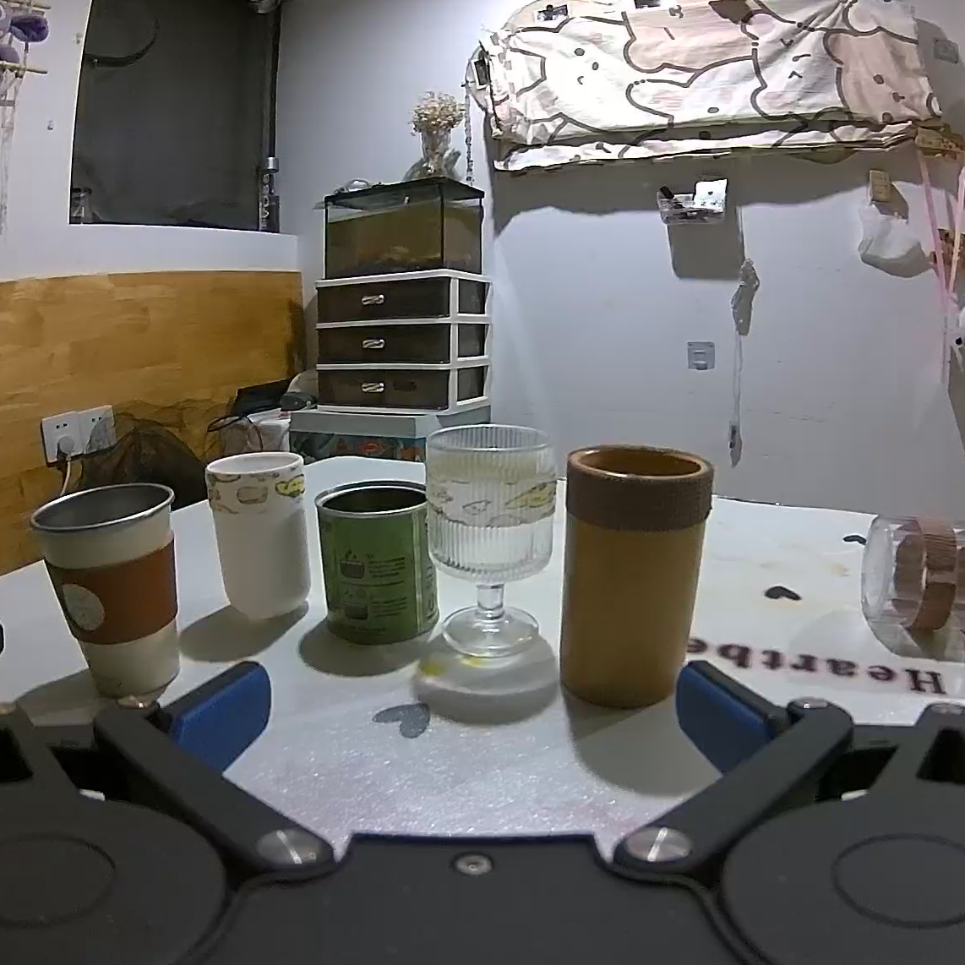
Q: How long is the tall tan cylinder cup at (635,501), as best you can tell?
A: 13.4 cm
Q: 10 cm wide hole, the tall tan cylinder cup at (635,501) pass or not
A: yes
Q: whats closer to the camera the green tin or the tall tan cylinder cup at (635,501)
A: the tall tan cylinder cup
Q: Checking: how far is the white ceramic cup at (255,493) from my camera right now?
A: 36.7 cm
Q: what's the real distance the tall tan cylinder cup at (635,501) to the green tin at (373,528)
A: 15.3 cm
